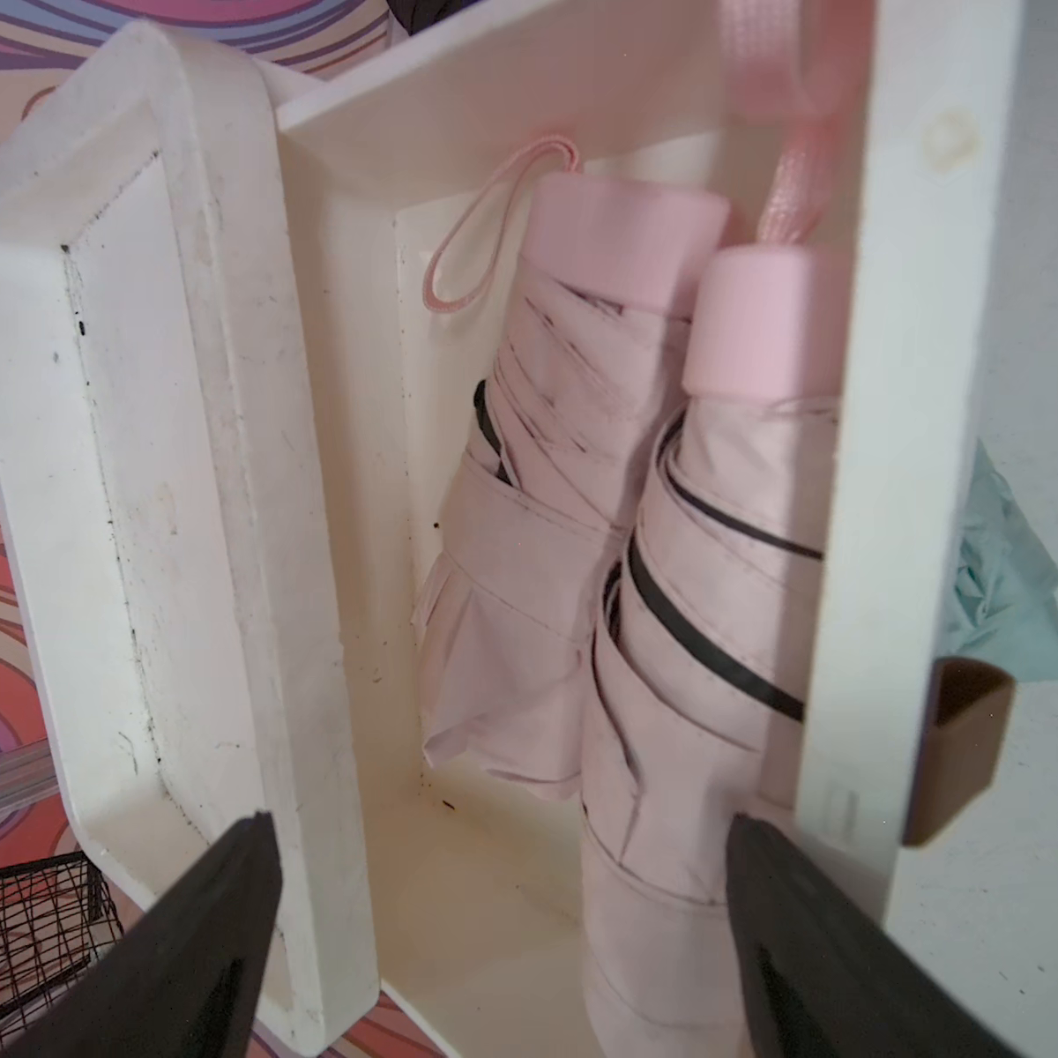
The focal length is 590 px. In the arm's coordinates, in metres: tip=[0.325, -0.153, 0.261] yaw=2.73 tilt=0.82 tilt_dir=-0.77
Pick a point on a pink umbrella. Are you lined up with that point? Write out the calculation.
Pink umbrella: at (692, 659)
Spot straight below the gripper: (632, 750)
Offset right in the picture ~ 0.011 m
Offset up in the picture ~ 0.022 m
Picture right, in the arm's axes = (cos(yaw), sin(yaw)) = (cos(2.73), sin(2.73)) = (-0.916, 0.400)
Picture up, in the arm's axes = (-sin(yaw), cos(yaw)) = (-0.400, -0.916)
Move = offset right * picture right + offset up * picture up = 0.011 * (-0.916, 0.400) + 0.022 * (-0.400, -0.916) = (-0.019, -0.016) m
New position = tip + move = (0.325, -0.153) + (-0.019, -0.016) = (0.306, -0.169) m
Length of the move = sqrt((-0.019)**2 + (-0.016)**2) = 0.025 m
Lined up (within 0.02 m)? 0.025 >= 0.02, so no
